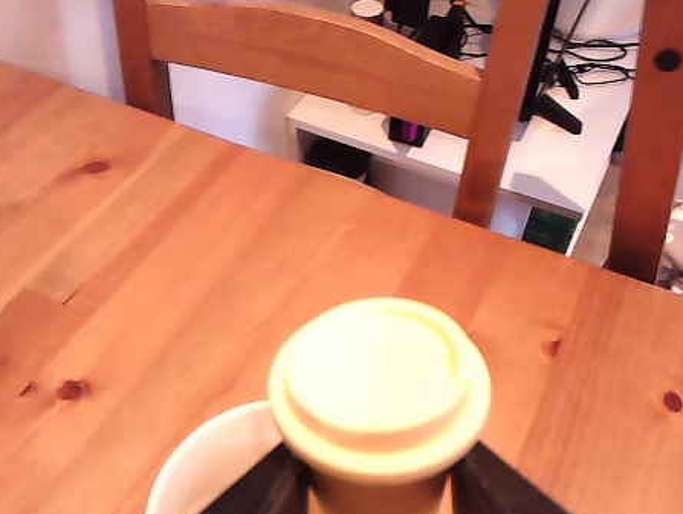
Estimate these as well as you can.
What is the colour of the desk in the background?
White
How far is the surface at 207,262 located from the spot near 378,416? Use metres.
0.319
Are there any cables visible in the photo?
Yes
Quick one: depth of the surface at 8,190? Use metres.
0.443
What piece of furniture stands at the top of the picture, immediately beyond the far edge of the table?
It is a wooden chair.
So how far away from us is the spot near 378,416 in this picture? Use metres.
0.095
